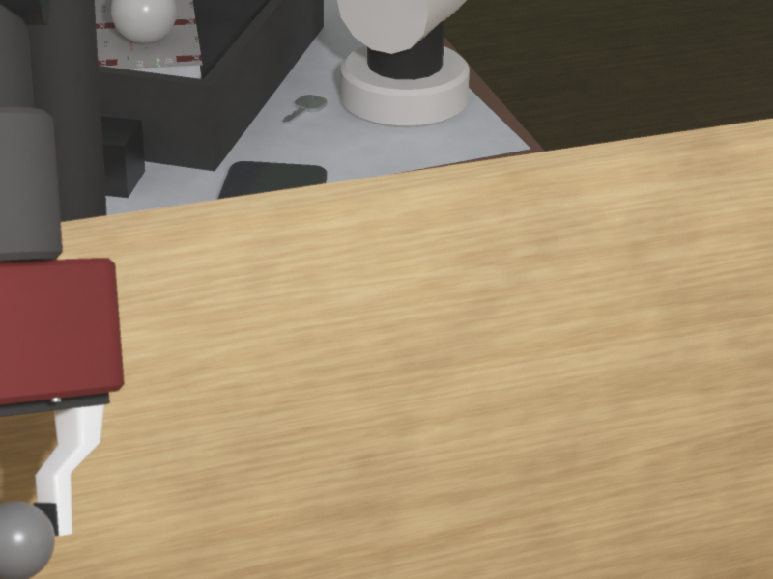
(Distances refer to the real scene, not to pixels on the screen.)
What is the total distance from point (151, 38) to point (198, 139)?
0.566 ft

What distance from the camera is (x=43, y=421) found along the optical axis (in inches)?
37.49

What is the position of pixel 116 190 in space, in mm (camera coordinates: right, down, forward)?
(-209, -77, 1379)

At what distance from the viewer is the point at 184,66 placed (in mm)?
1524

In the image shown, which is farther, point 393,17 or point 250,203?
point 393,17

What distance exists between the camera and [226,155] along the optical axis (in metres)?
1.44

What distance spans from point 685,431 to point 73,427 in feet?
1.44

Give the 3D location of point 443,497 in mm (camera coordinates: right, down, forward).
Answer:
(34, 125, 1072)

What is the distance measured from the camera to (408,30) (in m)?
1.44

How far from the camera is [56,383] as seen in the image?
2.614 ft

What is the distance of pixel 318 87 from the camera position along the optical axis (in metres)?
1.55

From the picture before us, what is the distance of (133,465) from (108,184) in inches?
17.20

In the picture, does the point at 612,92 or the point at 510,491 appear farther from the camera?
the point at 612,92

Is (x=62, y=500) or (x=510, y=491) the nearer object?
(x=62, y=500)

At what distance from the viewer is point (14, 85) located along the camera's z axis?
2.579 feet

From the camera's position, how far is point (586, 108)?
3273mm

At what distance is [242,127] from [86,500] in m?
0.55
